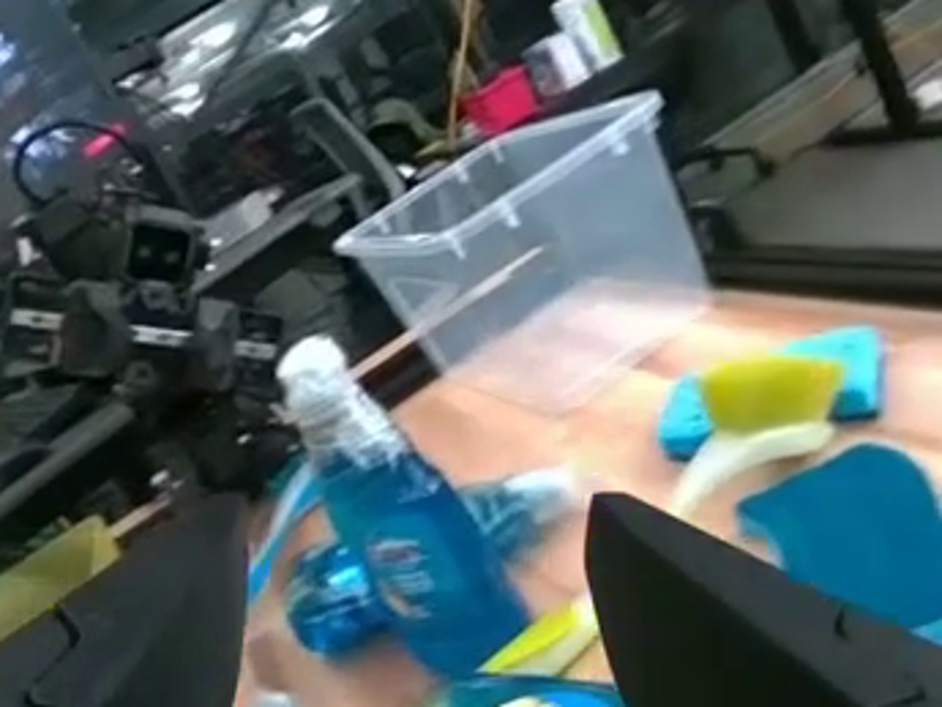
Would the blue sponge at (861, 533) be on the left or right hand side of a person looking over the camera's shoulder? right
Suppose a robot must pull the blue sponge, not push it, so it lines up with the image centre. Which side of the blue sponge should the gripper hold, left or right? left
